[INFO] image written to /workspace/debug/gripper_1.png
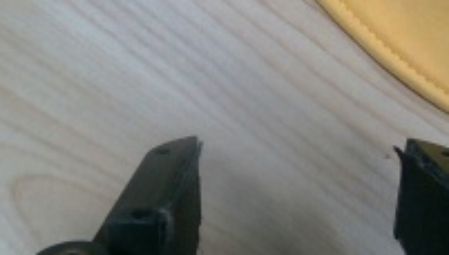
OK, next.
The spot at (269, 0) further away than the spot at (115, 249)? yep
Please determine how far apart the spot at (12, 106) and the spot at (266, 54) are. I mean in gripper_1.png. I'd say 71 millimeters.
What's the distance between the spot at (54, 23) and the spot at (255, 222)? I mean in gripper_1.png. Close to 79 millimeters.
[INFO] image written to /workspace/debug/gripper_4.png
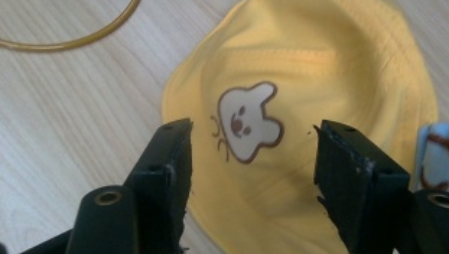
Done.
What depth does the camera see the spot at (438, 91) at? About 309 millimeters from the camera.
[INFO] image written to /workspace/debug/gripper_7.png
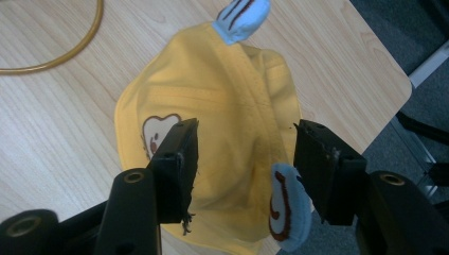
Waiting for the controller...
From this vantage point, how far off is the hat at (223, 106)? Somewhere near 151 millimeters.
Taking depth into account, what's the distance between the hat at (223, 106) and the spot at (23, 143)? About 190 millimeters, straight-line.
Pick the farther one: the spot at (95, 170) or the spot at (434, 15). The spot at (434, 15) is the more distant one.
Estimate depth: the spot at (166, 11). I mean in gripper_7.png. 262 millimeters.
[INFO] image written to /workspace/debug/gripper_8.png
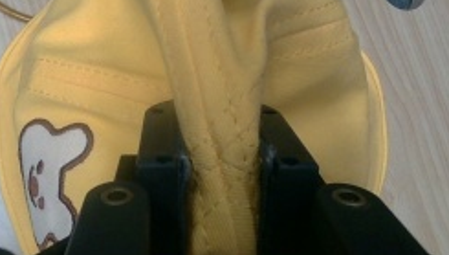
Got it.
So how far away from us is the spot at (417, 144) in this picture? 369 millimeters.
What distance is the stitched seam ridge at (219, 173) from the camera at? It's about 86 millimeters away.
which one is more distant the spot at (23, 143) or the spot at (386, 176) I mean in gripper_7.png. I'd go with the spot at (23, 143).
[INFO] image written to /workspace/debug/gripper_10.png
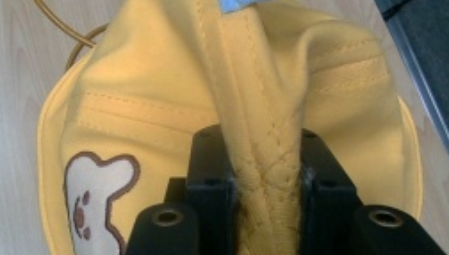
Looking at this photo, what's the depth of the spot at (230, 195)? Roughly 81 millimeters from the viewpoint.
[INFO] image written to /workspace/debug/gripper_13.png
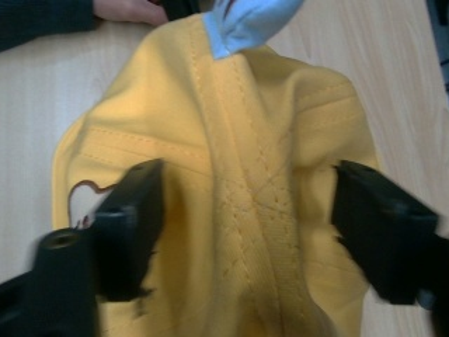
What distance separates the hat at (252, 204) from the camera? I'd say 87 millimeters.
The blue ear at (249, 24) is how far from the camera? Estimated at 102 millimeters.
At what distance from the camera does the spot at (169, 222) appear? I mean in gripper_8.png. Looks like 79 millimeters.
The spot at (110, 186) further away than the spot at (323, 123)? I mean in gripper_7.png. nope
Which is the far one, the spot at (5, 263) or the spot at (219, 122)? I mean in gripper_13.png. I think the spot at (5, 263).
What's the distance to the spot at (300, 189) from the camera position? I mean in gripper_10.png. About 87 millimeters from the camera.
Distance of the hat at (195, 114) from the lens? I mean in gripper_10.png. Roughly 118 millimeters.
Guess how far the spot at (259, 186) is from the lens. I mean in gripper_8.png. 88 millimeters or so.
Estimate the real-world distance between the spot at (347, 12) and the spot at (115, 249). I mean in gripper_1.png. Estimated: 102 millimeters.
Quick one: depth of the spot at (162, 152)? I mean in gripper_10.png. Somewhere near 116 millimeters.
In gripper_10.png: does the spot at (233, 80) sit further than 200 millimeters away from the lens nope
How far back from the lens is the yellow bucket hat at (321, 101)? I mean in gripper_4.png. Around 155 millimeters.
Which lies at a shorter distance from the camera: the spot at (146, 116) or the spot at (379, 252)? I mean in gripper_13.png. The spot at (379, 252), it seems.
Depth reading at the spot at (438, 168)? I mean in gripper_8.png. Approximately 374 millimeters.
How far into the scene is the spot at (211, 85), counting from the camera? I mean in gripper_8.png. Estimated at 87 millimeters.
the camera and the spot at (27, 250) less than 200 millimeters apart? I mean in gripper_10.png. nope
